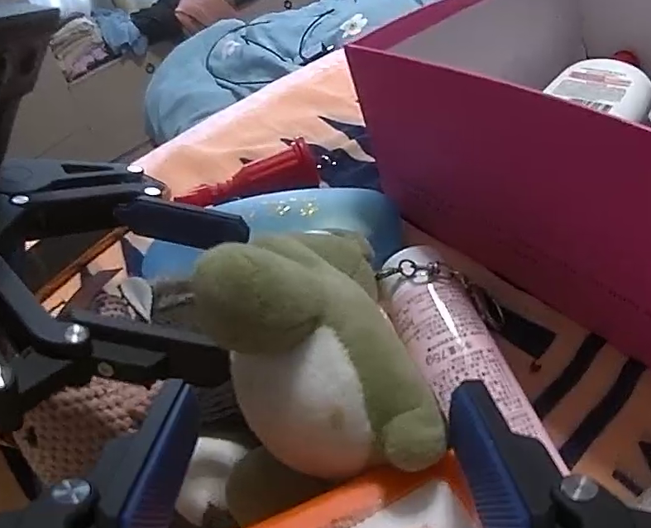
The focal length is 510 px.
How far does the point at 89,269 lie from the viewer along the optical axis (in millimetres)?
349

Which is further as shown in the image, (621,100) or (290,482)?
(621,100)

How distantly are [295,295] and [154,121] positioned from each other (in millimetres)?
1034

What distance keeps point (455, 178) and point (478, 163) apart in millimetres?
22

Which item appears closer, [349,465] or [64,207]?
[349,465]

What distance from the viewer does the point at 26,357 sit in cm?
12.5

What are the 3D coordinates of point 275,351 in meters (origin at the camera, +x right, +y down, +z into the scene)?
(-0.012, 0.021, 0.120)

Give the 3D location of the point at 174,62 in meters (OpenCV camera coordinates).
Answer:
(-0.350, -0.468, 1.079)

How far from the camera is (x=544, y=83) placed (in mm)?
347

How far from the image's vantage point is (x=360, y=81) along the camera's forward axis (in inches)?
9.53

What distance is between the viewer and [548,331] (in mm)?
211

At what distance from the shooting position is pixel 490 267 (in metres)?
0.24

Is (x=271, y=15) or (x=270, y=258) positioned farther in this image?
(x=271, y=15)

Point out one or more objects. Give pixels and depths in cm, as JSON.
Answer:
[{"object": "pink tube", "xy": [458, 355], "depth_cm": 18.8}, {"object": "green plush", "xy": [318, 355], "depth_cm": 11.9}, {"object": "white bottle", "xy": [603, 83], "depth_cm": 27.9}]

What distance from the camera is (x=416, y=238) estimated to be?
0.28 metres

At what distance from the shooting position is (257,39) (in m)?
1.06

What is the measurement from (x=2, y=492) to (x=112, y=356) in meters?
0.17

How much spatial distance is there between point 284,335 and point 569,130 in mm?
116
